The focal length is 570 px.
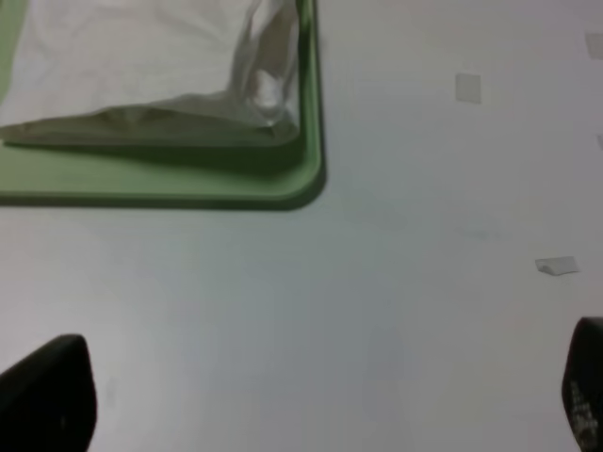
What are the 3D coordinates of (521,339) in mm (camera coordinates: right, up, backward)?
(42, -22, -113)

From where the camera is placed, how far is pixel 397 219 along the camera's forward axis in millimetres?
414

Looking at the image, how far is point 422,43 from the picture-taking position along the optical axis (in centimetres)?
49.8

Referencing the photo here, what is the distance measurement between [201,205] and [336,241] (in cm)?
10.3

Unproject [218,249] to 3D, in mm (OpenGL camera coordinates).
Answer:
(-63, -14, -403)

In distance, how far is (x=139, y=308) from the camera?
1.240 ft

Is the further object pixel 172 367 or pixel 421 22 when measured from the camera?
pixel 421 22

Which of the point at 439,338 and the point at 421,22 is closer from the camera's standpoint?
the point at 439,338

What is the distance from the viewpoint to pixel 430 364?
0.358 metres

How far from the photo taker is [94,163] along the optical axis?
0.423m

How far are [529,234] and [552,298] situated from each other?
48mm

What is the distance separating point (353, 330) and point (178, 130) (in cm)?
18.4

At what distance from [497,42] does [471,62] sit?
0.040m

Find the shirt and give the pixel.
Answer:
(142,66)

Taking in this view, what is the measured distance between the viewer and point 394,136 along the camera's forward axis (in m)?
0.451

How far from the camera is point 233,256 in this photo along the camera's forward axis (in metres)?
0.400

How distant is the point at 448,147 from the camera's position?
44.4 cm
